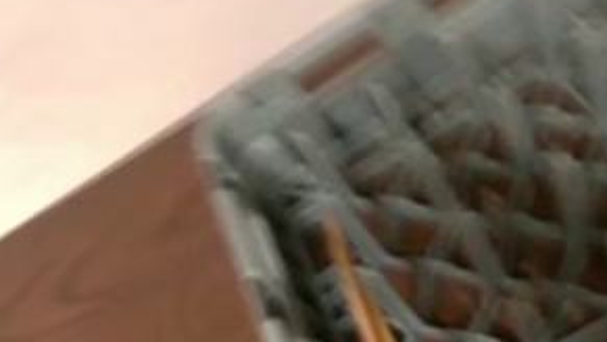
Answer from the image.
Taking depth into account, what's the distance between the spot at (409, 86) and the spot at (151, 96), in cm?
22.4 centimetres.
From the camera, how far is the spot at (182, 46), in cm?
54.2 centimetres.
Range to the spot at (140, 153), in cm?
60.8 centimetres.
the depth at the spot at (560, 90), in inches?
17.0 inches.
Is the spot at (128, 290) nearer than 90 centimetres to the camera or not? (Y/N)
Y.
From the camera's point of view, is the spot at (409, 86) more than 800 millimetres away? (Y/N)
N.
